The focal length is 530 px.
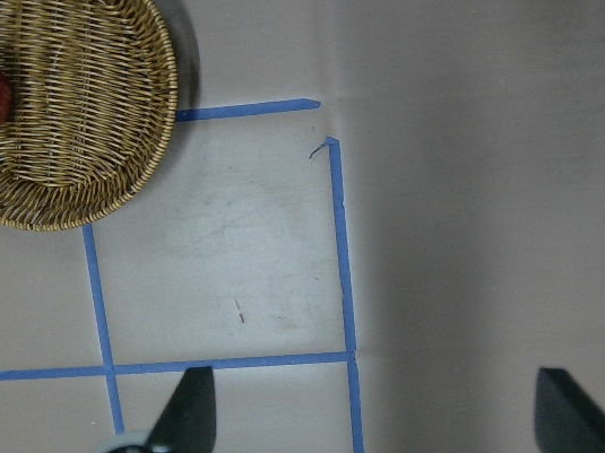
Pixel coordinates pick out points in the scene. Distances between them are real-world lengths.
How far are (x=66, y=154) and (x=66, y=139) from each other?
0.043 ft

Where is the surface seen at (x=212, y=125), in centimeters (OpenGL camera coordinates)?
(-7.9, 8.8, -46.4)

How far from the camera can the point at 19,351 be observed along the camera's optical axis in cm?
52.4

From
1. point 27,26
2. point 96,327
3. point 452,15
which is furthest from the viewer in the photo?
point 96,327

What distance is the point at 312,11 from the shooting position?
43.6 cm

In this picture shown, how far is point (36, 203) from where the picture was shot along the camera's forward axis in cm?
47.3

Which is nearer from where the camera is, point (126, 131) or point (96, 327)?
point (126, 131)

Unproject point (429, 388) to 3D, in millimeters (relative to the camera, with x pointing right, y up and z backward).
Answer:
(117, -150, -488)

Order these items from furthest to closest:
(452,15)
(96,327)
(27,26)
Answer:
(96,327)
(27,26)
(452,15)

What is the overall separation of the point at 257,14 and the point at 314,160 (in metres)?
0.133

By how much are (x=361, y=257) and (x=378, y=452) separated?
19.1 cm

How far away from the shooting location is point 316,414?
0.504m

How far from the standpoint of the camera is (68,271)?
0.503 metres

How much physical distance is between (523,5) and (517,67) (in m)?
0.050

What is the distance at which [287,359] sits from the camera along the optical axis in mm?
497

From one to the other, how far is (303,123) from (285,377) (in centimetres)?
23.5

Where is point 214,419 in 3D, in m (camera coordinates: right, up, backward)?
(-0.023, -0.050, -0.140)

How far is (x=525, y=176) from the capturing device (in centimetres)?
44.4

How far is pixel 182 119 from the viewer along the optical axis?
46.5cm

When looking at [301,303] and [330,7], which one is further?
[301,303]

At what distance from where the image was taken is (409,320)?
0.478m

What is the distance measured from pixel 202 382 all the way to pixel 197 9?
39.0 centimetres

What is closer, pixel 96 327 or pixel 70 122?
pixel 70 122
